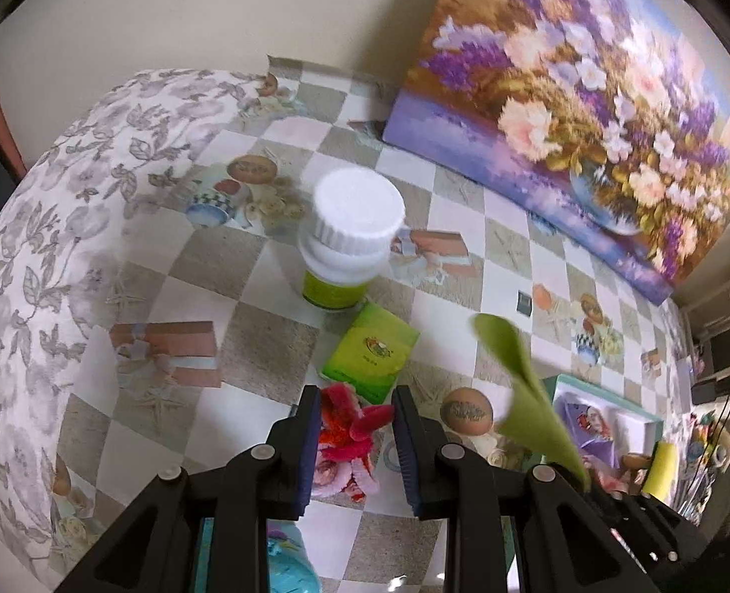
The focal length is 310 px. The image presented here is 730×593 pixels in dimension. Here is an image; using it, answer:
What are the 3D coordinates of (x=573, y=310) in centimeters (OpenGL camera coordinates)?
(25.1, -1.3, -30.8)

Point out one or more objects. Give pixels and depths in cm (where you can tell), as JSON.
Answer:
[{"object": "flower painting", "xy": [580, 97]}, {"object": "white-capped bottle", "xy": [349, 232], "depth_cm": 14.5}, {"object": "small green box", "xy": [369, 352], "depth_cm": 20.5}]

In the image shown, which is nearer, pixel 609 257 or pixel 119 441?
pixel 119 441

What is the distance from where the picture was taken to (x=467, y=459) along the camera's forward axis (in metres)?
0.070

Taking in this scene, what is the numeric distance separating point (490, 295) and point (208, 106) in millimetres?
407

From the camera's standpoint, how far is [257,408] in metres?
0.193

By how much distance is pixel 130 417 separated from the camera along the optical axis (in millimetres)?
162

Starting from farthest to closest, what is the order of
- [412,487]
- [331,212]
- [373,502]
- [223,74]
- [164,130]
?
1. [223,74]
2. [164,130]
3. [373,502]
4. [331,212]
5. [412,487]

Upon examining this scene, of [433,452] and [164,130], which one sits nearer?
[433,452]

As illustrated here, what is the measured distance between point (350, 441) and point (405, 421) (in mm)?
35

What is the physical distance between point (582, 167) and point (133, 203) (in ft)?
1.666

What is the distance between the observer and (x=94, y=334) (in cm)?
17.5

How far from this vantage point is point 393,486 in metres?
0.192

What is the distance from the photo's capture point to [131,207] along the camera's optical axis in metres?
0.226

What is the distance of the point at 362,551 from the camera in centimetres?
16.6

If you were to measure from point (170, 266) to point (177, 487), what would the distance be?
0.691 ft

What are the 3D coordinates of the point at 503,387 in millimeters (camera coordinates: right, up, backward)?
(125, -79, -246)

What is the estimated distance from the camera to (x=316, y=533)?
0.165 m
